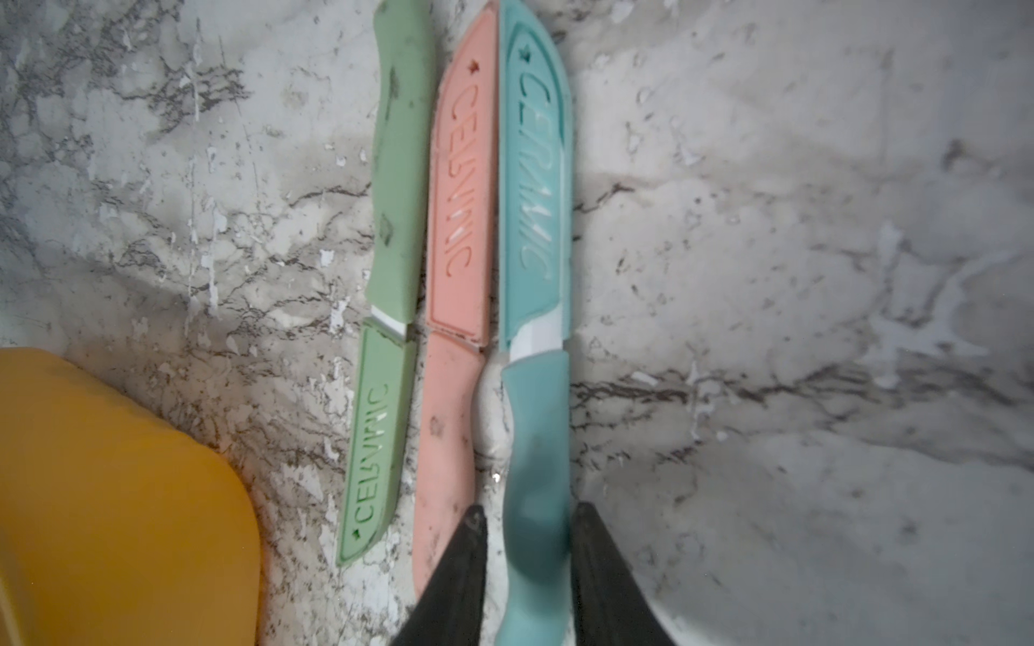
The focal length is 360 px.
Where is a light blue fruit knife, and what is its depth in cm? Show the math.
Location: (536, 131)
Edges: (500, 322), (570, 323)
Apparent size = sqrt((570 - 500)^2 + (323 - 322)^2) = 70 px
True size: about 1.9 cm
Distance = focal length * true size / apparent size = 360 * 1.9 / 70 = 9.8 cm
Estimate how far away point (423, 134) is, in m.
0.105
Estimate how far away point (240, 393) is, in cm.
15.5
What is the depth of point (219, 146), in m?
0.150
